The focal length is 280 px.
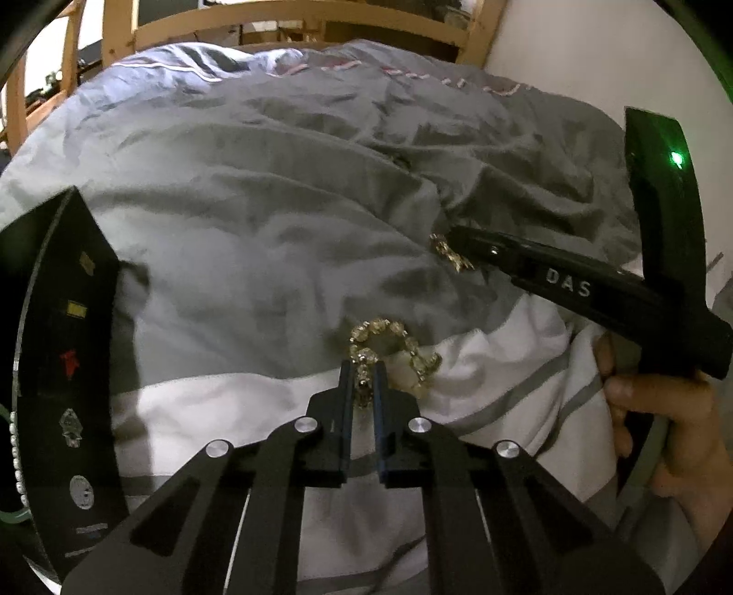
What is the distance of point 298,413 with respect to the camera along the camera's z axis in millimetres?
114

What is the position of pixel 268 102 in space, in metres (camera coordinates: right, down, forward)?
(-0.099, -0.210, 0.227)

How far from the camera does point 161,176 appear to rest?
0.151m

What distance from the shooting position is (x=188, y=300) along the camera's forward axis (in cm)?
12.7

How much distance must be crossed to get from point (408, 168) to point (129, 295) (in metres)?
0.223

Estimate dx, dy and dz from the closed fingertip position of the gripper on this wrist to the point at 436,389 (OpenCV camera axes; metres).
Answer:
(0.036, 0.007, 0.001)

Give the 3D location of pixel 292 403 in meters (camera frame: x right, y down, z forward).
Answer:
(-0.031, 0.044, 0.116)

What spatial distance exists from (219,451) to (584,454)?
159 mm

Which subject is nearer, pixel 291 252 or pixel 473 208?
pixel 291 252

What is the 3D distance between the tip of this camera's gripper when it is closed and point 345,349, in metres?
0.016

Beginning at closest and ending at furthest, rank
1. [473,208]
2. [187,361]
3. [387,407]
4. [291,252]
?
1. [387,407]
2. [187,361]
3. [291,252]
4. [473,208]

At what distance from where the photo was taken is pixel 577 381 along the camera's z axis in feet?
0.386

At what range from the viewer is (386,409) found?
0.087 m

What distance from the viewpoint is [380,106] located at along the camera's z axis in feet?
0.845

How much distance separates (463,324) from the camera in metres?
0.154

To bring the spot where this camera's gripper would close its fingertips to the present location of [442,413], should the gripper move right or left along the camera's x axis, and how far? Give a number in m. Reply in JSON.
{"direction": "right", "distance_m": 0.038}

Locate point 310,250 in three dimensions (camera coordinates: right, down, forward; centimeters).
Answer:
(-3.1, -3.2, 16.3)

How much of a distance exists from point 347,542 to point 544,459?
97 millimetres

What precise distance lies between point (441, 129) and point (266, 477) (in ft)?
1.119

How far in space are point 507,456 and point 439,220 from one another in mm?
165

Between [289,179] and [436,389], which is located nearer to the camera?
[436,389]

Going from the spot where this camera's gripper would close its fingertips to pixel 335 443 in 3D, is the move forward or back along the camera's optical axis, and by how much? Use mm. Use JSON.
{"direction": "back", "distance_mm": 57}

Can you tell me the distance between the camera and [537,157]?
0.870 feet

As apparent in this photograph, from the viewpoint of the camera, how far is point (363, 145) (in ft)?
0.722

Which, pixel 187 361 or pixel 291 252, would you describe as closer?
pixel 187 361

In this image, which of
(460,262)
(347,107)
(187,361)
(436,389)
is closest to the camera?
(187,361)

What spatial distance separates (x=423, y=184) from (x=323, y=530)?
0.223m
